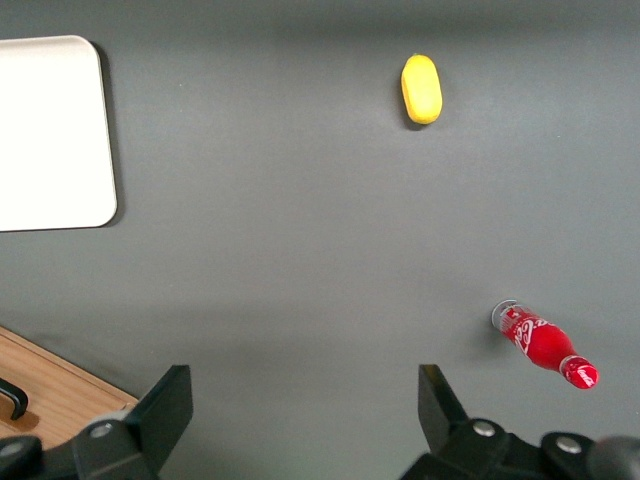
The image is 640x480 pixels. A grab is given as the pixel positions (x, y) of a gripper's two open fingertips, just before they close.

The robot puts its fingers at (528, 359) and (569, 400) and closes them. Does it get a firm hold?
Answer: No

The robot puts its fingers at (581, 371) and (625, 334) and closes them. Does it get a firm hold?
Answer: No

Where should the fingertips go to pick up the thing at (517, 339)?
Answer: [[548, 376], [585, 347]]

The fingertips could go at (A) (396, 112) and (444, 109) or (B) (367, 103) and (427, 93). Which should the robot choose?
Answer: A

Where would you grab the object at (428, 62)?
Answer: [[394, 97], [443, 86]]

